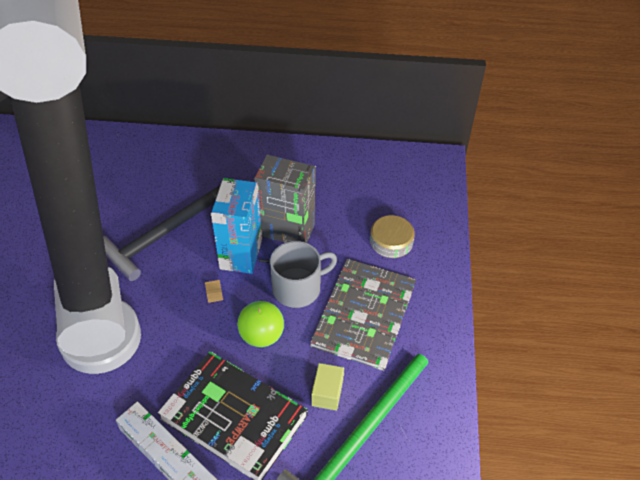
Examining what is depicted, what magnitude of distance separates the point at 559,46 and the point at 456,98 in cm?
159.5

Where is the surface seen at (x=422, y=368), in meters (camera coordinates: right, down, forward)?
(0.176, 0.220, 1.301)

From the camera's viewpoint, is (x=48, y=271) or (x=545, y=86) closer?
(x=48, y=271)

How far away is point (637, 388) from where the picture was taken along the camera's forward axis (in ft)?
6.711

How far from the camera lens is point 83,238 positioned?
108.5 centimetres

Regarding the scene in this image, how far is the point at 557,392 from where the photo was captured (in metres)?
2.036

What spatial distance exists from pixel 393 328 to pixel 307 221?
0.263m

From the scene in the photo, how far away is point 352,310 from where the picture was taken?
4.532 ft

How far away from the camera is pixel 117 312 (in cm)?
124.5

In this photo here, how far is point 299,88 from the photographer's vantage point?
5.266 feet

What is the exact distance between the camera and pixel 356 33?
3009 mm

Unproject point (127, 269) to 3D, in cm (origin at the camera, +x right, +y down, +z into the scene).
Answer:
(-35.9, 5.5, 141.6)

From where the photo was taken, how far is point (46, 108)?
0.895m

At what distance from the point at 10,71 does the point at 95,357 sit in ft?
1.976

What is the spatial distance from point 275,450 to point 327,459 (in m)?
0.086

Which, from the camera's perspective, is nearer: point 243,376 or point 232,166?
point 243,376

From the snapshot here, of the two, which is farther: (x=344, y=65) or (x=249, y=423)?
(x=344, y=65)
